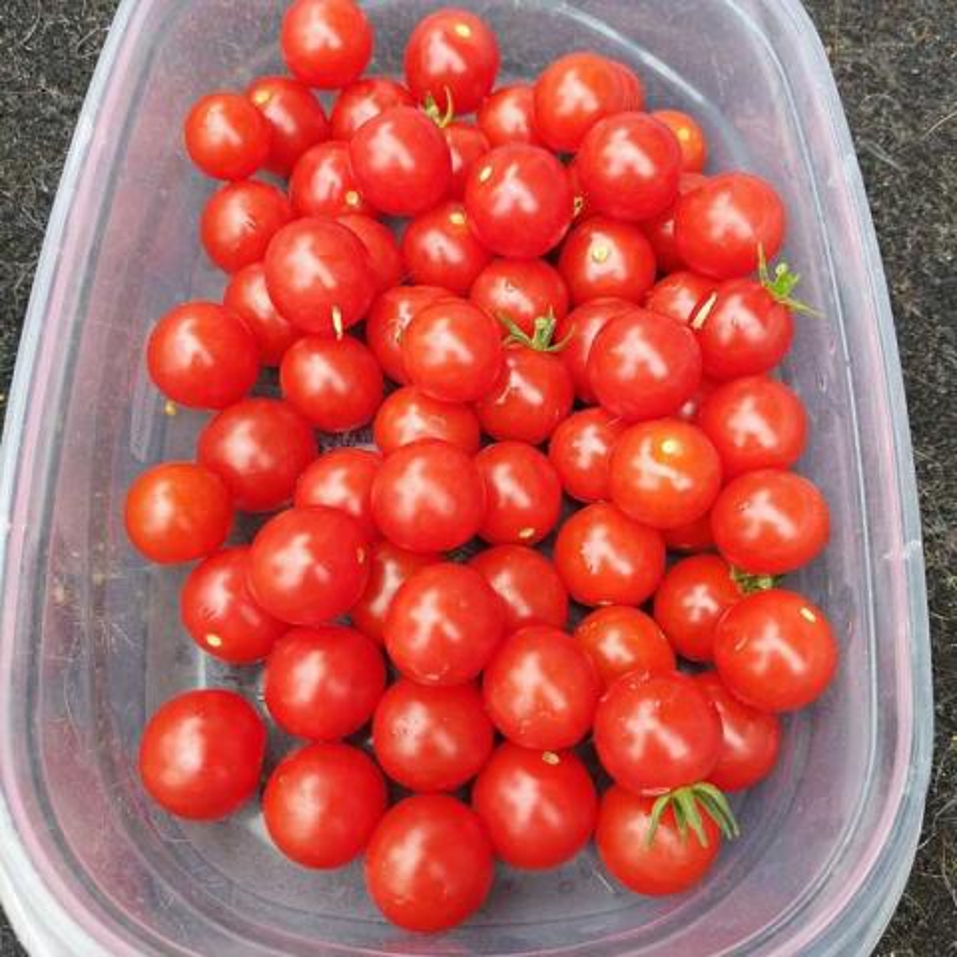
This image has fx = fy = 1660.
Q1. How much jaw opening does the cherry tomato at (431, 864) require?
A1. around 0.9 inches

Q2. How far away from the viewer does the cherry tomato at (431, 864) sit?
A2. around 12.2 inches

